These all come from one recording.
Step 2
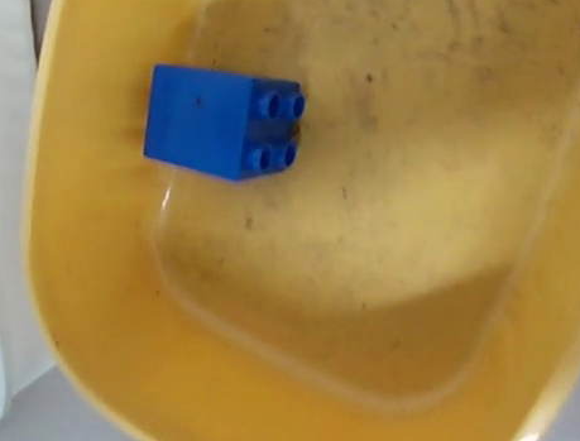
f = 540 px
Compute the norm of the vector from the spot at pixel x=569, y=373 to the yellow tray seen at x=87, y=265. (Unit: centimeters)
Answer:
15.4 centimetres
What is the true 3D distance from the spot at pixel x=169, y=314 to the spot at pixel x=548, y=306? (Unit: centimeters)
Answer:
13.7 centimetres
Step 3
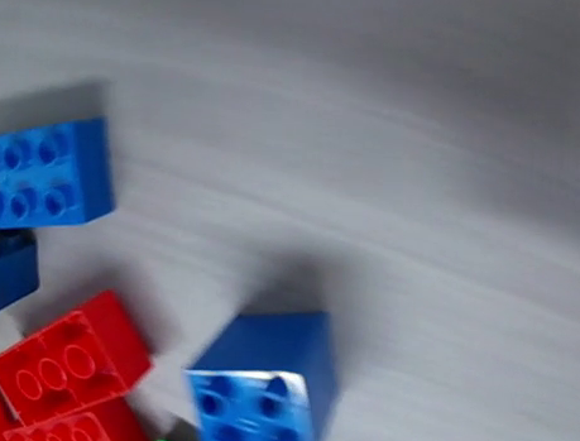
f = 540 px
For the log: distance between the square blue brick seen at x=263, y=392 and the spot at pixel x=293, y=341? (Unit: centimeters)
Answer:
2.1 centimetres
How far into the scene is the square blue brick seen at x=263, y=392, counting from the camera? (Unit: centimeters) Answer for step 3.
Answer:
12.5 centimetres
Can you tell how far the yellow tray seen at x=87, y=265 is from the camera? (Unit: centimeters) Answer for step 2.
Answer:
17.8 centimetres
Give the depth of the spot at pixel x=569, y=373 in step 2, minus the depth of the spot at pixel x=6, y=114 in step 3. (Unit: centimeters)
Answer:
-7.7 centimetres
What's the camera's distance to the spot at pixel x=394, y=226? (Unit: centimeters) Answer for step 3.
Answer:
14.9 centimetres
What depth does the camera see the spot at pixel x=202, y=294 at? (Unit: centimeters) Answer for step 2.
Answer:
20.6 centimetres
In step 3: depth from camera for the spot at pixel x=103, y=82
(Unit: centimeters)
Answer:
16.2 centimetres
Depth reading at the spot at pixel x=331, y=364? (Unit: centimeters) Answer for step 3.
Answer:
15.6 centimetres
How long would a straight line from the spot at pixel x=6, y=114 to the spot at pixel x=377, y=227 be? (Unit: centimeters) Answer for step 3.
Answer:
13.9 centimetres
